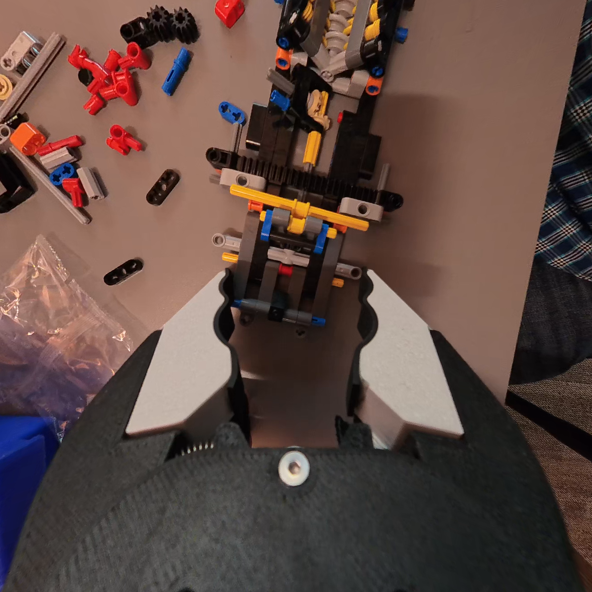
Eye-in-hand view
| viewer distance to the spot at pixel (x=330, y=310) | 6 inches. |
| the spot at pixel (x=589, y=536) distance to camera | 41 inches. |
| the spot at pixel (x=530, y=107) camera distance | 6 inches. |
